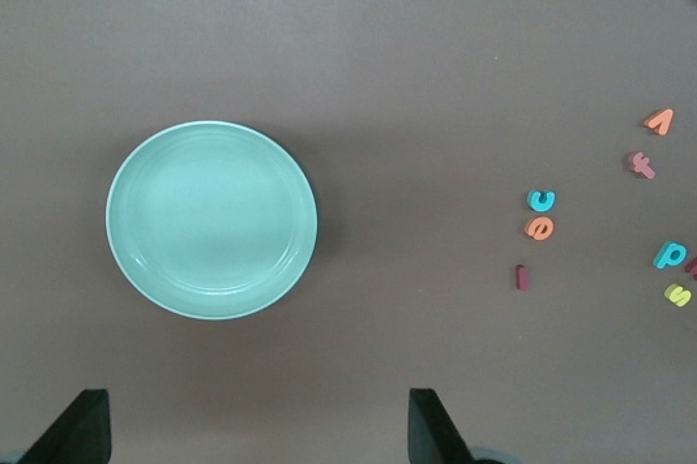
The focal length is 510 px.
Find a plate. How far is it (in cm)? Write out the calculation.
Pixel: (212, 213)
Endpoints: (106, 220), (316, 220)
Span in the image = 316 - 106 = 210 px
Actual span ≈ 19.7 cm
Depth = focal length * actual span / span in the image = 510 * 19.7 / 210 = 47.8 cm
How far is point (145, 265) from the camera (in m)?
0.50
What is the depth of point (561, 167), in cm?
50.8
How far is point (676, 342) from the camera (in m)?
0.58
